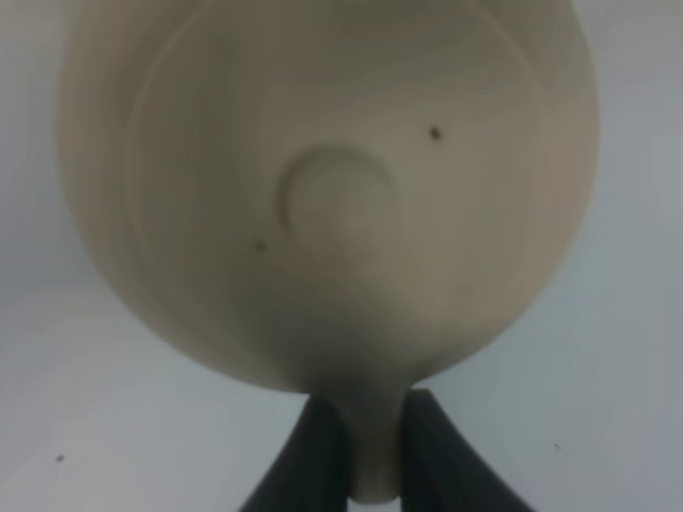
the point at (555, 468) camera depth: 378 millimetres
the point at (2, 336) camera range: 195 millimetres
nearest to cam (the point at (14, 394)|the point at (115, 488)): the point at (14, 394)
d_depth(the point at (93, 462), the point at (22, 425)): 38 millimetres
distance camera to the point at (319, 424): 102 millimetres
